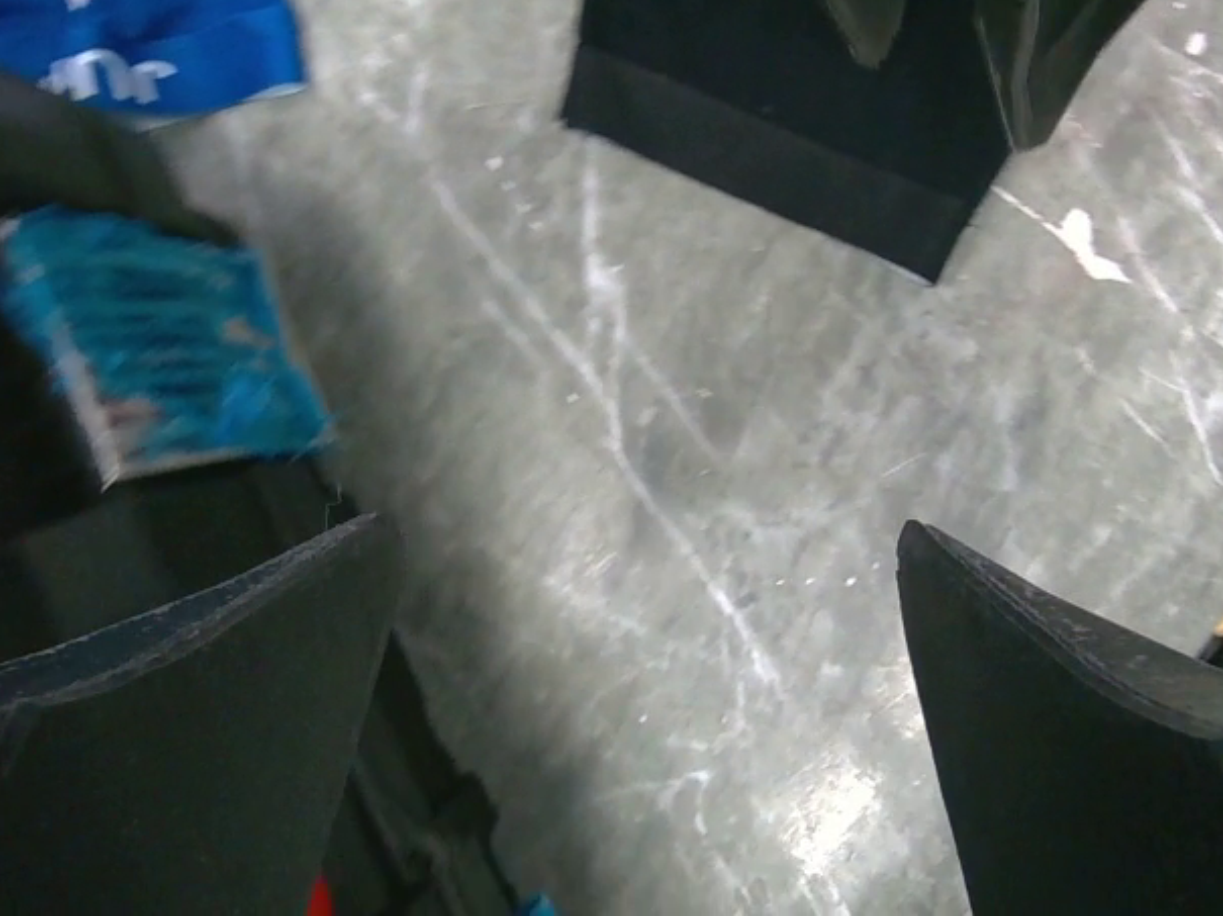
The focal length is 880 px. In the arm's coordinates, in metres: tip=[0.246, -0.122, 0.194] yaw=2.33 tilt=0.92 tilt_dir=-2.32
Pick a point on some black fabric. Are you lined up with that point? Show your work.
Black fabric: at (722, 85)
Spot straight below the gripper: (708, 497)
Offset right in the picture ≈ 0.006 m
Offset up in the picture ≈ 0.154 m
Picture right, in the arm's axes = (cos(yaw), sin(yaw)) = (cos(2.33), sin(2.33)) = (-0.688, 0.725)
Picture up, in the arm's axes = (-sin(yaw), cos(yaw)) = (-0.725, -0.688)
Move = offset right × picture right + offset up × picture up = 0.006 × (-0.688, 0.725) + 0.154 × (-0.725, -0.688) = (-0.116, -0.102) m
Goal = tip + move = (0.246, -0.122) + (-0.116, -0.102) = (0.130, -0.224) m
Length of the move = √((-0.116)² + (-0.102)²) = 0.154 m
Lined up (within 0.02 m)? 0.154 ≥ 0.02, so no
